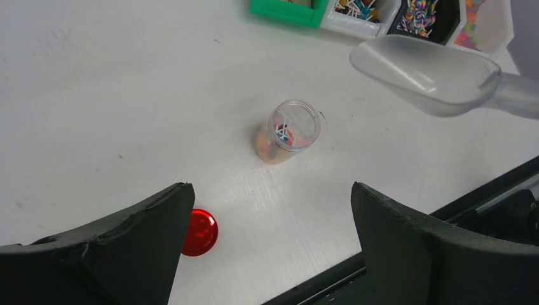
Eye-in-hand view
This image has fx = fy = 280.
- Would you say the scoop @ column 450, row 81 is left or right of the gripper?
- That's right.
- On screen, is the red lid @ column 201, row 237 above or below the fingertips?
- In the camera image, the red lid @ column 201, row 237 is below the fingertips.
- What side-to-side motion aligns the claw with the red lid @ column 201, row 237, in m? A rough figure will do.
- Roughly 0.10 m to the left for the red lid @ column 201, row 237.
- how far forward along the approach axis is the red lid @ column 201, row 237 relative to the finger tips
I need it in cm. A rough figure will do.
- Roughly 8 cm.
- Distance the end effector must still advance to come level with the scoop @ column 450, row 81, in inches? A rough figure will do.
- Roughly 4 in.
